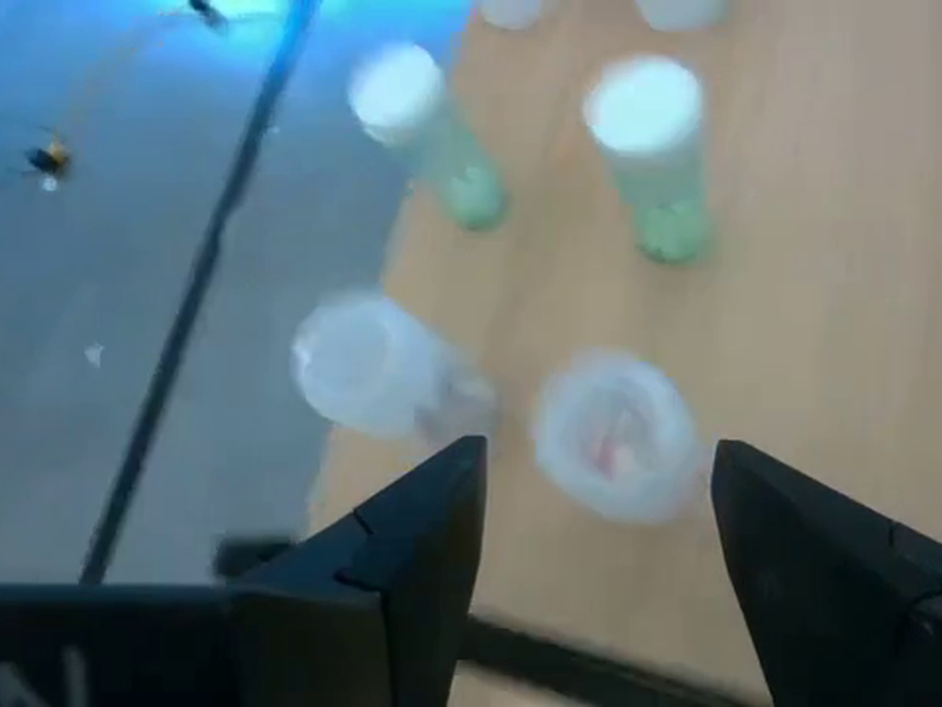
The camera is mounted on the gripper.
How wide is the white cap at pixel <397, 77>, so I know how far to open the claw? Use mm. 26 mm
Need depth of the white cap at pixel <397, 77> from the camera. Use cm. 17.7 cm
